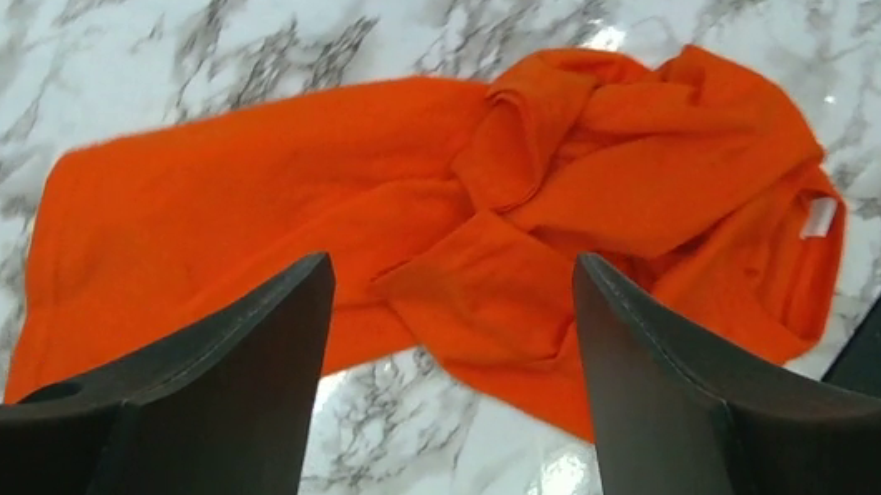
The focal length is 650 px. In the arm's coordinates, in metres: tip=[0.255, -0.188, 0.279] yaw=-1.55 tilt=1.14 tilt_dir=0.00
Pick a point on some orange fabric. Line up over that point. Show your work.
Orange fabric: at (454, 198)
Where the gripper would land: (448, 324)
Offset right in the picture ≈ 0.004 m
Offset up in the picture ≈ 0.078 m
Picture right, in the arm's axes = (cos(yaw), sin(yaw)) = (cos(-1.55), sin(-1.55)) = (0.021, -1.000)
Picture up, in the arm's axes = (-sin(yaw), cos(yaw)) = (1.000, 0.021)
Move = offset right · picture right + offset up · picture up = 0.004 · (0.021, -1.000) + 0.078 · (1.000, 0.021) = (0.078, -0.002) m
Target = tip + move = (0.255, -0.188) + (0.078, -0.002) = (0.333, -0.190) m
Distance to move = √(0.078² + (-0.002)²) = 0.078 m
Lined up to begin with (within 0.02 m)? 0.078 ≥ 0.02, so no
